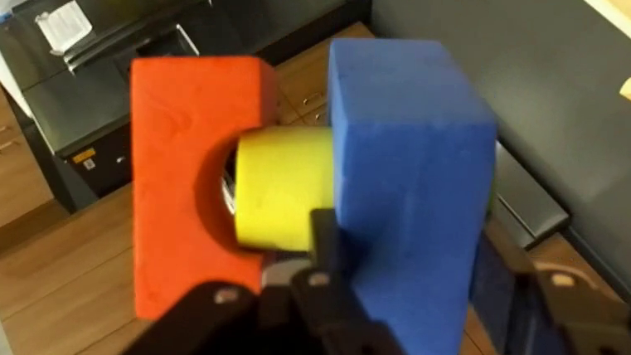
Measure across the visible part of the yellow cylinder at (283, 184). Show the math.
True span ≈ 3.5 cm
Endpoints: (283, 126), (283, 250)
Span in pixels = 250 - 126 = 124 px
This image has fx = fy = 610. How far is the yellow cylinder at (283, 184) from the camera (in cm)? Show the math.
Distance from the camera = focal length × true span / span in pixels = 610 × 3.5 / 124 = 17.2 cm
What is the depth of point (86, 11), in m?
2.867
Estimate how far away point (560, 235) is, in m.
2.694
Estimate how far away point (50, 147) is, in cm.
243.4
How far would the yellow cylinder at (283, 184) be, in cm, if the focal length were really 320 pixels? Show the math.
Distance from the camera = focal length × true span / span in pixels = 320 × 3.5 / 124 = 9.0 cm
